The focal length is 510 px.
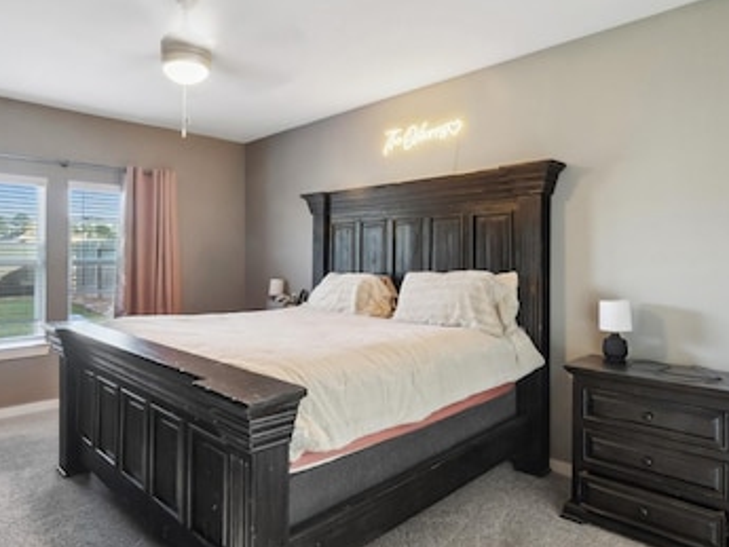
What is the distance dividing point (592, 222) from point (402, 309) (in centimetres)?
127

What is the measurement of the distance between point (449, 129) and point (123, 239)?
307cm

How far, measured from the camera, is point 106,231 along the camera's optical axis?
15.3 feet

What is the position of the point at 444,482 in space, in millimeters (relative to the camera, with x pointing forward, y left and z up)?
(2666, -385, -1047)

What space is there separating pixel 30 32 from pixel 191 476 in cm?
266

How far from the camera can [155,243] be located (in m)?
4.75

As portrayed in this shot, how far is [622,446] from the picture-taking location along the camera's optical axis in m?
2.67

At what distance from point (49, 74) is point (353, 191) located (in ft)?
8.01

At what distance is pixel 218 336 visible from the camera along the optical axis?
2.72 meters

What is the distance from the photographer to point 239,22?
2.78m

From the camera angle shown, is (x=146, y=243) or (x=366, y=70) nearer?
(x=366, y=70)

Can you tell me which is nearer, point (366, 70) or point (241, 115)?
point (366, 70)

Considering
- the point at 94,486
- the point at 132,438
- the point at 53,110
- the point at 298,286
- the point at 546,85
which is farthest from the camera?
the point at 298,286

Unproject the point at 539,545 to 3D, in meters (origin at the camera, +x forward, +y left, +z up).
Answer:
(2.53, -0.80, -1.27)

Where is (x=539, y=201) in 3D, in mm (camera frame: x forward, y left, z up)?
(3298, -1059, 452)

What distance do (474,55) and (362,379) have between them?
2377mm

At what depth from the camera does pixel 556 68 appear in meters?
3.33

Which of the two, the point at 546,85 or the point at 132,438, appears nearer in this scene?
the point at 132,438

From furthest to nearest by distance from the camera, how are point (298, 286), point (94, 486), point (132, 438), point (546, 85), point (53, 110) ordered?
point (298, 286), point (53, 110), point (546, 85), point (94, 486), point (132, 438)

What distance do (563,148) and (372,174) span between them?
161 centimetres

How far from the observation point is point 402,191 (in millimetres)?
3993

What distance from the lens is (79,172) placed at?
14.3 feet

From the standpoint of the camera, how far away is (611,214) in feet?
10.3
